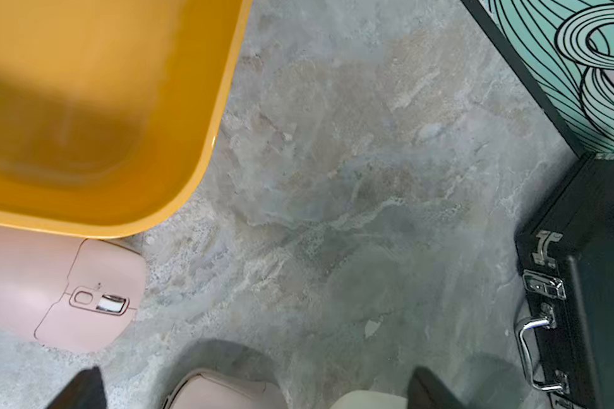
Q: Are my jaws positioned on the left of the yellow box at (223, 67)? Return a boolean.
A: False
Q: Suppose the gripper extends 8cm forward. Do the fingertips end up beyond the point level with the yellow box at (223, 67)? Return a boolean.
A: False
